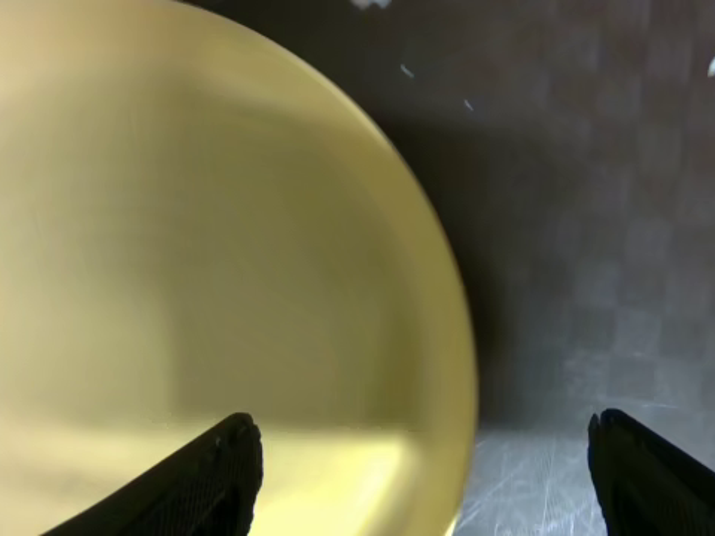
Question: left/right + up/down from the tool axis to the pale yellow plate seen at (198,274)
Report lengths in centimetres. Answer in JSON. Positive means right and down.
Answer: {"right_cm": -6.0, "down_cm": -1.2}

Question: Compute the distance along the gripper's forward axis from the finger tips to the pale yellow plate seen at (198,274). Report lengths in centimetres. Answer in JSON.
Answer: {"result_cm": 4.7}

